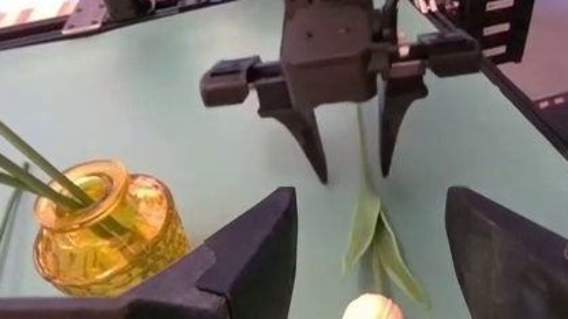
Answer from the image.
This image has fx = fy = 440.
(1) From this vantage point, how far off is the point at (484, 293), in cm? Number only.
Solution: 8.3
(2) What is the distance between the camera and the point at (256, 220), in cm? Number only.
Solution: 8.7
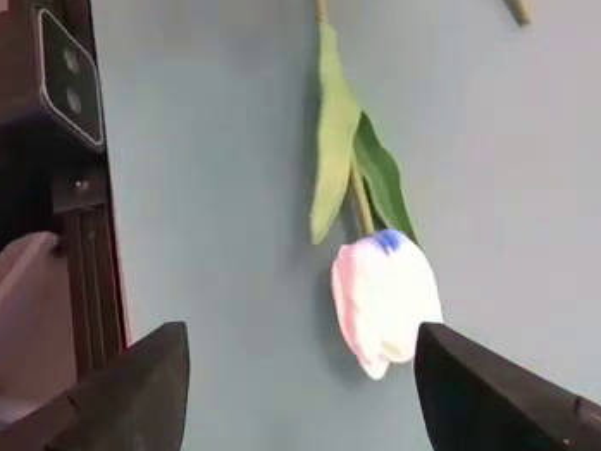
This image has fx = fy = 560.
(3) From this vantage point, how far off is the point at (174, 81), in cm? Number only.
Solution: 24.5
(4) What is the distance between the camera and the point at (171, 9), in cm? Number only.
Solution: 25.4
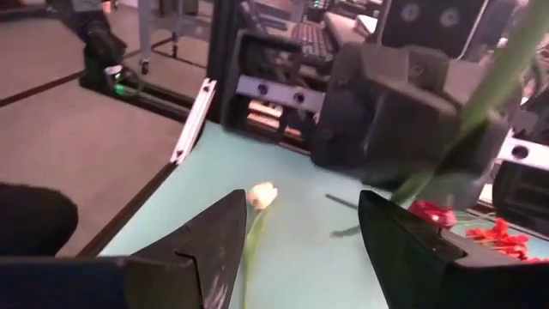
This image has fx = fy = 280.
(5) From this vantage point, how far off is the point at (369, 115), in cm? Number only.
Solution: 11.4
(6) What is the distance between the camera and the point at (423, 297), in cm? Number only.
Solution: 6.6
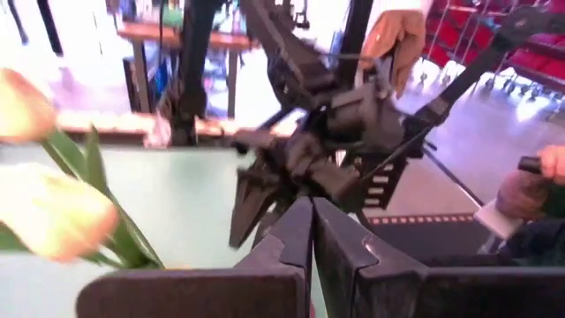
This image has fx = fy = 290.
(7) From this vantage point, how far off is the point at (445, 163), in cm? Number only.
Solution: 260.1
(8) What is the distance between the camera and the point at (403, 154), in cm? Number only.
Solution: 78.5
